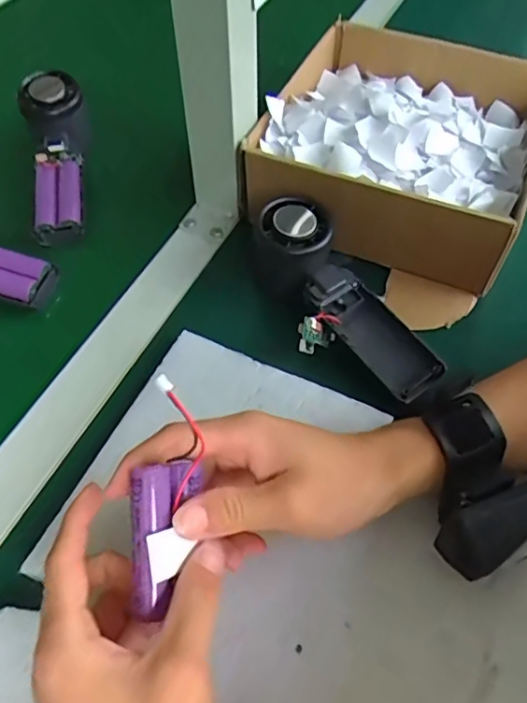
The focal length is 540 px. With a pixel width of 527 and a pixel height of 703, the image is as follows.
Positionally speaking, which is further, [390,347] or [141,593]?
[390,347]

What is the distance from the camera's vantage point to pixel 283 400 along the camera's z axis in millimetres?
354

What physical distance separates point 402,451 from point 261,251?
173mm

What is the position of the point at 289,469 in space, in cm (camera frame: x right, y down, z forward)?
(1.2, 5.5, 25.4)

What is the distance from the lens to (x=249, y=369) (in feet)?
1.196

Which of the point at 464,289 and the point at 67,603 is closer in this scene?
the point at 67,603

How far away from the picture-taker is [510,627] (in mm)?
281

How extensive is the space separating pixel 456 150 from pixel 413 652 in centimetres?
34.5

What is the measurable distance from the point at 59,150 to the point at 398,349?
330 millimetres

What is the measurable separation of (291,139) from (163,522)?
0.301 metres

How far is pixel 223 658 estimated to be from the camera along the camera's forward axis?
0.273 meters

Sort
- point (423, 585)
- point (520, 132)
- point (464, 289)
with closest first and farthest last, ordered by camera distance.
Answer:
point (423, 585) → point (464, 289) → point (520, 132)

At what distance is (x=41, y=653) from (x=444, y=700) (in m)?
0.189

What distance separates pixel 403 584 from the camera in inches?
11.44

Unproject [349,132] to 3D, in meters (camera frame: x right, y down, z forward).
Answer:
(0.063, -0.160, 0.397)

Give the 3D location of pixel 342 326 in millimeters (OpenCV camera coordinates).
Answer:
(53, -17, 366)

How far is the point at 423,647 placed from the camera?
27.6 centimetres

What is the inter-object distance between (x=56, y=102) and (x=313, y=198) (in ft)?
0.819

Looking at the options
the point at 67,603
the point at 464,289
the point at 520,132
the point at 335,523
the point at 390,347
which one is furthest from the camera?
the point at 520,132

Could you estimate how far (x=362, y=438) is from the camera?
11.29 inches

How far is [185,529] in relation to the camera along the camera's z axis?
0.240m

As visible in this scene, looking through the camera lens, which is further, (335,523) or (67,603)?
(335,523)

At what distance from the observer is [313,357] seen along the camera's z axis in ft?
1.227
